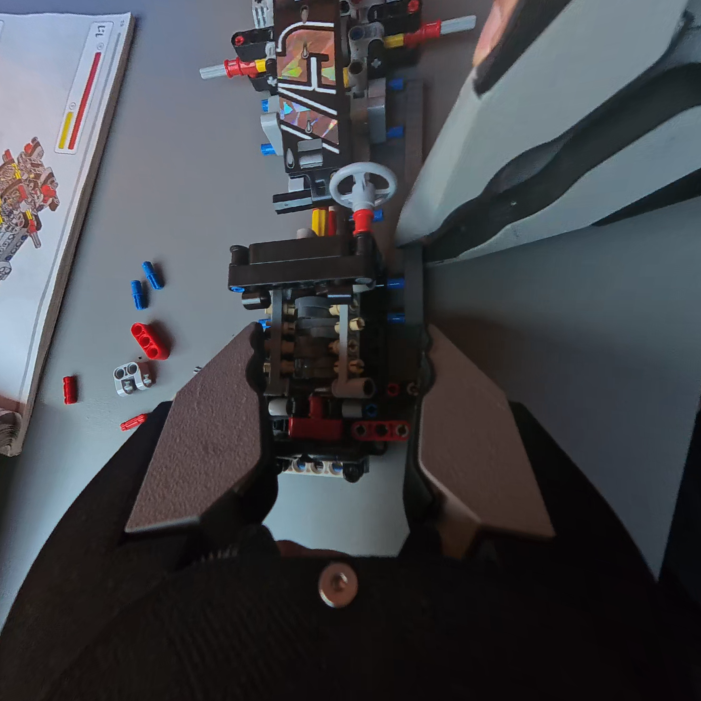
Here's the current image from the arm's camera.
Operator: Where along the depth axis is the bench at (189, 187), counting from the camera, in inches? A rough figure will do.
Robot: Roughly 7 in.
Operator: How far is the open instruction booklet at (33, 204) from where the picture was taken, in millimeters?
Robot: It's about 195 mm away.
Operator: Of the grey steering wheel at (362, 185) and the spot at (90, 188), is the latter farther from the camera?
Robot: Yes
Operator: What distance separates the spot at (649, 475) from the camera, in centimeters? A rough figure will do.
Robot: Around 13 cm.
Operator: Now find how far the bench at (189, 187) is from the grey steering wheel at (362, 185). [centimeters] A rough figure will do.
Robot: About 12 cm apart.
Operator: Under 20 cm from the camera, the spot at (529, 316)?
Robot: Yes
